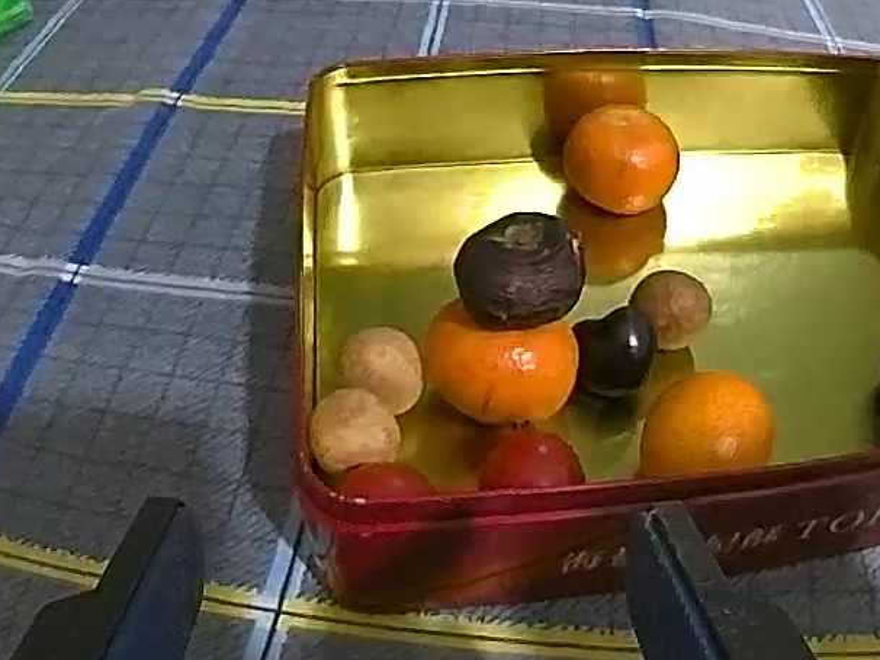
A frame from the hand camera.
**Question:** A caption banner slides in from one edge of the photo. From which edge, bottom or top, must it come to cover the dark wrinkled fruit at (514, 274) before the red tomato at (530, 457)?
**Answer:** Top

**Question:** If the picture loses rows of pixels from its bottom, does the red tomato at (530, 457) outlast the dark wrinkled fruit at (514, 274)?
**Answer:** No

